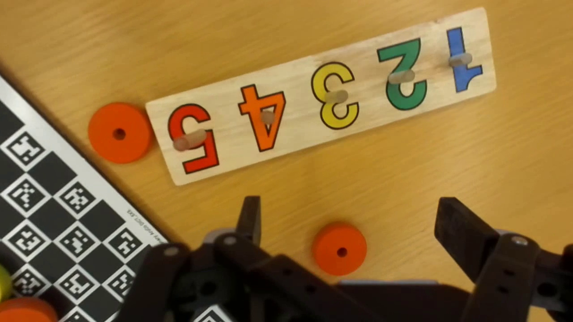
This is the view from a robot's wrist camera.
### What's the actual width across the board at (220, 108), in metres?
0.052m

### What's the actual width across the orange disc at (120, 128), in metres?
0.036m

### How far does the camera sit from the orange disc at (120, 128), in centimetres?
19.3cm

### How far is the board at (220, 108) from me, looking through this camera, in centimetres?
19.5cm

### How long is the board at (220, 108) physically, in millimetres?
213mm

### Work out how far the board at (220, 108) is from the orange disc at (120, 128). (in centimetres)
5.9cm

